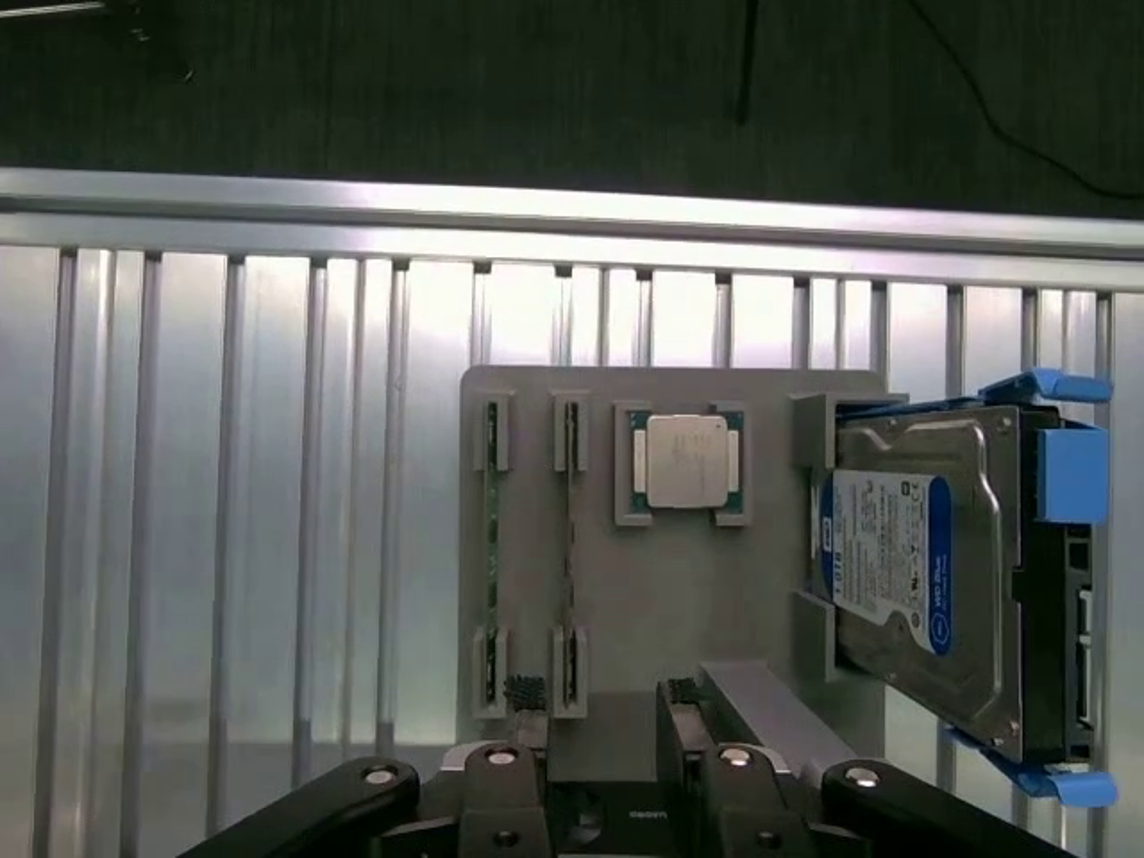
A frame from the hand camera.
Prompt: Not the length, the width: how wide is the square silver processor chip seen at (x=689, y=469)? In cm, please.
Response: 3.8

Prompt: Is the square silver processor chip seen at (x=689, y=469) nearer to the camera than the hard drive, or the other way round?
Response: hard drive

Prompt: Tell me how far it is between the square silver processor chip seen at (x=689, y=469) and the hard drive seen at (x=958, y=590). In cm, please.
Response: 13.0

